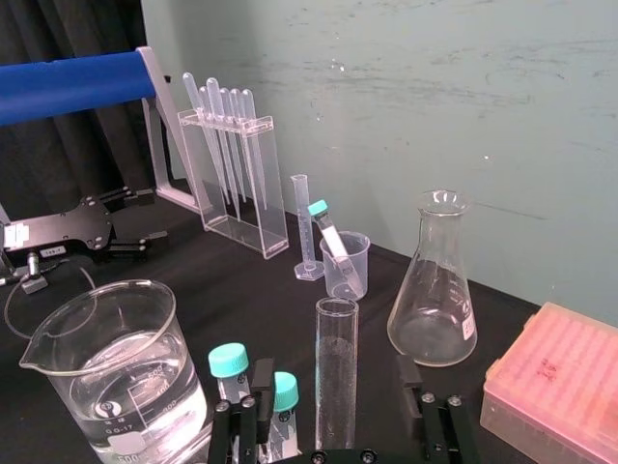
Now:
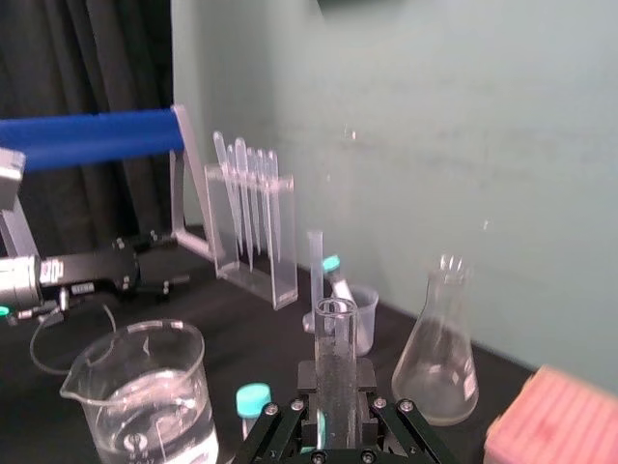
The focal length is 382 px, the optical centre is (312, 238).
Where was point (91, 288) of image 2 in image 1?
[62, 251]
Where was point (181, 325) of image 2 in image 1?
[148, 284]
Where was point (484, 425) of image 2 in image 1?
[483, 366]
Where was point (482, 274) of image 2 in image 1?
[483, 211]
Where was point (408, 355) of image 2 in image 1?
[403, 299]
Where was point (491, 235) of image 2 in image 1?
[493, 169]
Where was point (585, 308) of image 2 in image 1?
[591, 240]
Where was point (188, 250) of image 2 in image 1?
[175, 206]
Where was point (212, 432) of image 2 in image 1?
[198, 388]
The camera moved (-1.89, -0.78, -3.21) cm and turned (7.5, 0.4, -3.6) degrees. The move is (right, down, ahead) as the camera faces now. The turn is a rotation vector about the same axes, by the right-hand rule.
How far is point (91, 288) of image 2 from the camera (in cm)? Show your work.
In image 1: (62, 251)
Lens distortion: small
Corrected for the turn = (62, 251) rotated by (-7.5, -0.4, 3.6) degrees = (54, 286)
Shift in x = 54 − 91 = -37 px
Pixels from centre = 54 − 312 = -258 px
Depth = (focal length × move right − pixels from centre × move ahead) / shift = (382 × (-1.89) − (-258) × (-3.21)) / (-37) = (-721.98 − 828.18) / (-37) = -1550.16 / (-37) = 41.9 cm
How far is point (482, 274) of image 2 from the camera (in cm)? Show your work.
In image 1: (483, 211)
Lens distortion: small
Corrected for the turn = (483, 211) rotated by (-7.5, -0.4, 3.6) degrees = (480, 272)
Shift in x = 480 − 482 = -2 px, too small to triangulate
Estimated depth ≈ 71.8 cm
